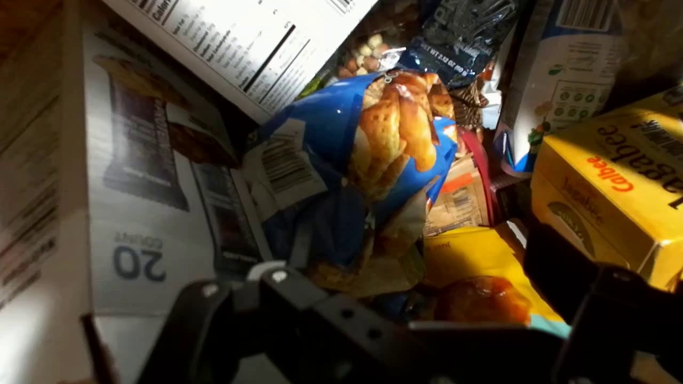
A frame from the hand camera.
(1) Which object has the greater depth, the spot at pixel (312,180) or the white carton at (149,218)? Return JSON.
Solution: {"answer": "spot at pixel (312,180)"}
(2) Find the distance between the blue wrapper at (342,150) and the camera. Use cm. Return JSON.
Solution: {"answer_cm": 21.1}
(3) What's the depth to the spot at pixel (658,65) in cm? Return JSON.
Solution: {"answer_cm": 24.8}
(4) Between the blue wrapper at (342,150) and the white carton at (149,218), what's the distance in cm? Return JSON.
Solution: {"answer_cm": 10.2}
